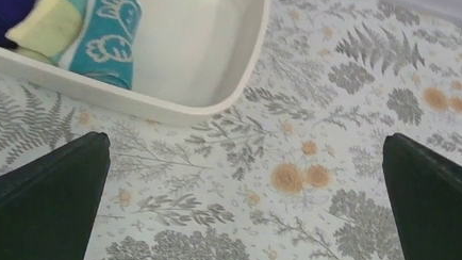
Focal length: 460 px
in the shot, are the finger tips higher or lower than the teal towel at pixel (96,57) lower
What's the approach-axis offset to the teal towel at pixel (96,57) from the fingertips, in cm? 26 cm
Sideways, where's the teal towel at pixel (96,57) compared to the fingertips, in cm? 17 cm left
